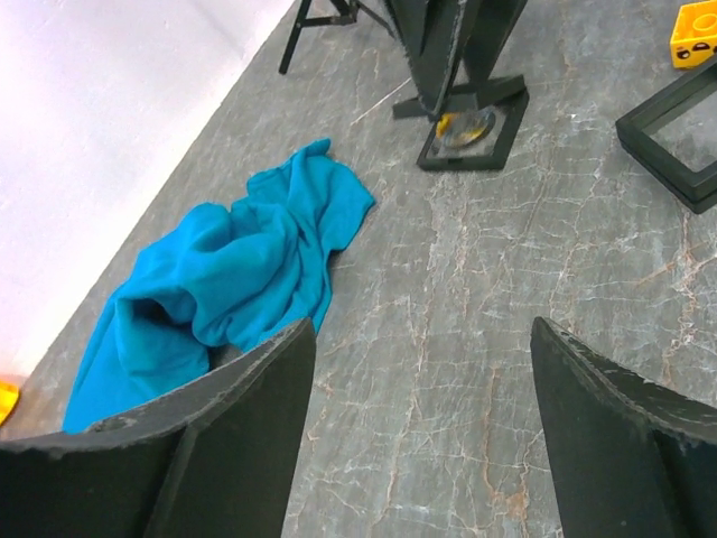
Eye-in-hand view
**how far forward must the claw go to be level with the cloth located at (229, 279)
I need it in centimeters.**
11.0 centimeters

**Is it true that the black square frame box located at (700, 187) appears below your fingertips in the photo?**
no

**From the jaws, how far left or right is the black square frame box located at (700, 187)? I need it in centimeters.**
right 13.2 centimeters

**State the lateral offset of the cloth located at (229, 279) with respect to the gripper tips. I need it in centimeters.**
left 12.4 centimeters

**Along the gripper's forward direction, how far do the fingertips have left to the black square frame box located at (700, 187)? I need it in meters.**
0.095 meters

